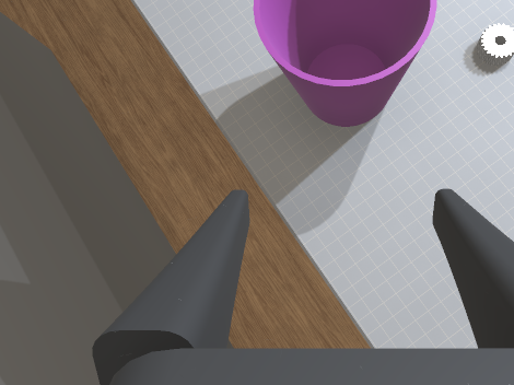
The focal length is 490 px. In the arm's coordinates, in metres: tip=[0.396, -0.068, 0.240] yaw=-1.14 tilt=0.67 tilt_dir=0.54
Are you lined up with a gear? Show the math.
Gear: pixel (498, 45)
Where the gripper would land if it went straight down: (346, 240)
Gap right in the image: about 0.101 m
Gap up in the image: about 0.123 m
Image right, in the arm's axes = (cos(yaw), sin(yaw)) = (cos(-1.14), sin(-1.14)) = (0.418, -0.909)
Image up, in the arm's axes = (-sin(yaw), cos(yaw)) = (0.909, 0.418)
Move = gap right * image right + gap up * image up = 0.101 * (0.418, -0.909) + 0.123 * (0.909, 0.418) = (0.154, -0.040) m
Target = tip + move = (0.396, -0.068) + (0.154, -0.040) = (0.550, -0.108) m
Distance to move = sqrt(0.154^2 + (-0.040)^2) = 0.159 m
Lined up (within 0.02 m)? 0.159 >= 0.02, so no
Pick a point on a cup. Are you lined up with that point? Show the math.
Cup: pixel (345, 16)
Where the gripper would land if it went straight down: (346, 240)
Gap right in the image: about 0.003 m
Gap up in the image: about 0.137 m
Image right, in the arm's axes = (cos(yaw), sin(yaw)) = (cos(-1.14), sin(-1.14)) = (0.418, -0.909)
Image up, in the arm's axes = (-sin(yaw), cos(yaw)) = (0.909, 0.418)
Move = gap right * image right + gap up * image up = 0.003 * (0.418, -0.909) + 0.137 * (0.909, 0.418) = (0.126, 0.055) m
Target = tip + move = (0.396, -0.068) + (0.126, 0.055) = (0.522, -0.013) m
Distance to move = sqrt(0.126^2 + 0.055^2) = 0.137 m
Lined up (within 0.02 m)? 0.137 >= 0.02, so no
